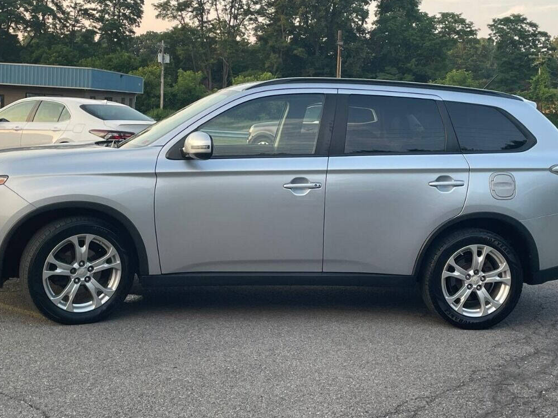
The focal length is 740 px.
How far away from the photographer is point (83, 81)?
5340 centimetres

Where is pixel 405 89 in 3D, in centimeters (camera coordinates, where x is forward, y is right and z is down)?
(575, 98, -93)

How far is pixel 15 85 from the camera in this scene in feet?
174

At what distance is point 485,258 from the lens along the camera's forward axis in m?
5.59

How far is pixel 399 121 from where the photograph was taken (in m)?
5.63

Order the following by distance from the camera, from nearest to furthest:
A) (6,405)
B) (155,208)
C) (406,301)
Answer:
1. (6,405)
2. (155,208)
3. (406,301)

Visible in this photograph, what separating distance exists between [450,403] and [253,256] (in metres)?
1.85

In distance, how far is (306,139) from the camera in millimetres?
5481

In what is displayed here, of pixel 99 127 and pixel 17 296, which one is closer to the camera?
pixel 17 296

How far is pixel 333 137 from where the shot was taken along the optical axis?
18.0 ft

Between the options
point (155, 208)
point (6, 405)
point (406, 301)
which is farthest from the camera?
point (406, 301)

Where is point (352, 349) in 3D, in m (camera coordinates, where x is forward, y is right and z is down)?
(4.97, 0.49, 0.93)

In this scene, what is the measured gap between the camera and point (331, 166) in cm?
540

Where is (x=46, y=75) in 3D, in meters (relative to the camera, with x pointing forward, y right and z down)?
(53.18, -16.74, -9.58)

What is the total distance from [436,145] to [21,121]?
10110 mm

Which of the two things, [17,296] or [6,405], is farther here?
[17,296]

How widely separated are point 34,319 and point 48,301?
0.34 m

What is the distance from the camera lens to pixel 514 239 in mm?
5693

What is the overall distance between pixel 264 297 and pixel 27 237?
2.07m

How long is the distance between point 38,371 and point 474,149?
11.4 ft

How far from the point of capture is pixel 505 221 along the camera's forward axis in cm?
556

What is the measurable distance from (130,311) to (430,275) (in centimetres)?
229

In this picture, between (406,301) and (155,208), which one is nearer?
(155,208)
